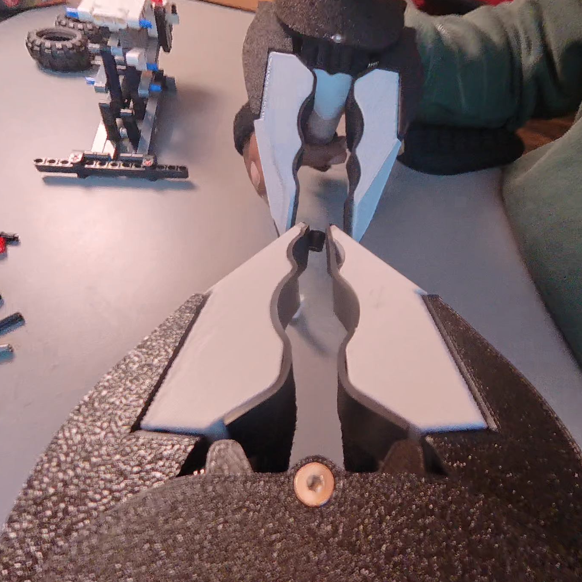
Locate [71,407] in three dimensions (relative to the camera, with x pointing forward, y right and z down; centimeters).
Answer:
(17.9, -10.1, 5.3)

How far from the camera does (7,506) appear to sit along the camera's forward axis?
0.156 metres

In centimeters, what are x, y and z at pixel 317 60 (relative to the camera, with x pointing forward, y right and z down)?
(18.3, 1.6, -13.0)

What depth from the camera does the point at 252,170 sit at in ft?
0.736

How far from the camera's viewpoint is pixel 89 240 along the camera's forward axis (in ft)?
0.781

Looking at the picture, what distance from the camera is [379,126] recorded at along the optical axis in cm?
16.8

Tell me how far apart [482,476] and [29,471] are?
0.592 ft

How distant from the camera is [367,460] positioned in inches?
6.82

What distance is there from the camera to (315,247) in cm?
14.5

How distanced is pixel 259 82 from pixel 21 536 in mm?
184

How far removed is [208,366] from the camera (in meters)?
0.079

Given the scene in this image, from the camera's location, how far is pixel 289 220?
0.538 ft

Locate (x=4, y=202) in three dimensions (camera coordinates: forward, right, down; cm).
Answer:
(24.9, -19.0, -6.2)

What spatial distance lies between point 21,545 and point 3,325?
17.8 centimetres

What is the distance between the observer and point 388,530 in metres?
0.049

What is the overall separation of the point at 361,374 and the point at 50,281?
21.1cm
